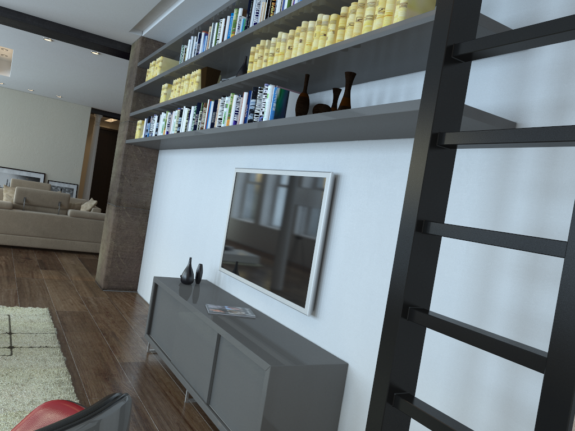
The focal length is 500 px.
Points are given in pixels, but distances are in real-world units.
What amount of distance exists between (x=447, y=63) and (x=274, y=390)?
159 centimetres

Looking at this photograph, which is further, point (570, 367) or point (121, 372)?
point (121, 372)

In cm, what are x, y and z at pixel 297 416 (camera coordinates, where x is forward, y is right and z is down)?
(238, 5, 96)

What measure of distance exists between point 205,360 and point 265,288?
0.58 meters

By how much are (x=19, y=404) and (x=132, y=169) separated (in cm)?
353

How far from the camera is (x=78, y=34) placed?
592cm

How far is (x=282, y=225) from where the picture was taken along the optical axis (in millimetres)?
3120

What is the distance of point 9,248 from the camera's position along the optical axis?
7.55 meters

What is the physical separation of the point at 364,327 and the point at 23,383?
2.11 metres

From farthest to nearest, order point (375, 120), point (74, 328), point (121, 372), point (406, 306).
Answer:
1. point (74, 328)
2. point (121, 372)
3. point (375, 120)
4. point (406, 306)

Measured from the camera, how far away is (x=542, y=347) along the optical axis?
1.66m

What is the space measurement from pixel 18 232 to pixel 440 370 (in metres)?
7.34

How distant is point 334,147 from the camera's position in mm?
2852

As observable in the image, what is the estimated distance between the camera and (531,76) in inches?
72.0

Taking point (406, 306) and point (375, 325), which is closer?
point (406, 306)

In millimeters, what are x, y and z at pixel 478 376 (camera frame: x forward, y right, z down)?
(1857, 713, 600)

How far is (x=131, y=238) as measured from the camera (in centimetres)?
593

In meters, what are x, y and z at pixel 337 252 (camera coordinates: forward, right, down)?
(2.70, 0.27, 0.20)

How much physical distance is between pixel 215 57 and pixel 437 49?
2.57m

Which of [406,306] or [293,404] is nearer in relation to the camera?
[406,306]

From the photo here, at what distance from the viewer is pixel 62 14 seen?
5429 millimetres

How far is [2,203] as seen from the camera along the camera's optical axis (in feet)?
24.5

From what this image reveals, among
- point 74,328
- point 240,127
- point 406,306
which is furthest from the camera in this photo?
point 74,328
